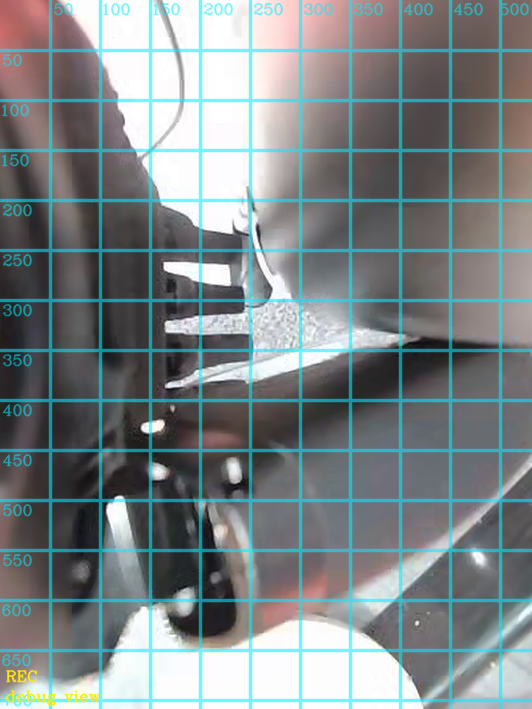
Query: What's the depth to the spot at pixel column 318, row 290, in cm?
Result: 9.9
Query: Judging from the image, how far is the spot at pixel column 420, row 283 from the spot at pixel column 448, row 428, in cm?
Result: 2.9
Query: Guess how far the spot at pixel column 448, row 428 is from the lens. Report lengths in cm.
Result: 7.8
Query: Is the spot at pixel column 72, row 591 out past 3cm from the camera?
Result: Yes.
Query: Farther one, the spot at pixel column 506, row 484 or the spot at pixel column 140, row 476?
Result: spot at pixel column 506, row 484
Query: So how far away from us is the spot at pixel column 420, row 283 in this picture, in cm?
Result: 7.5
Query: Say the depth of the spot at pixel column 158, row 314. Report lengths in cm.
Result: 7.5
